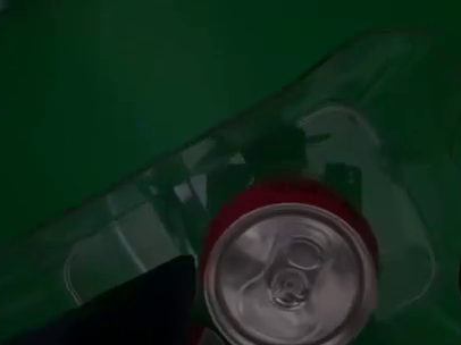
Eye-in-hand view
### Where along the depth axis is the red can @ x=290, y=282, counting from the camera (cm)?
Approximately 13.4 centimetres.

### What move in the plane normal to the approach direction makes the tool tip face the red can @ x=290, y=282 head-on (cm)?
0.8 centimetres to the left and 1.7 centimetres down in the gripper frame.

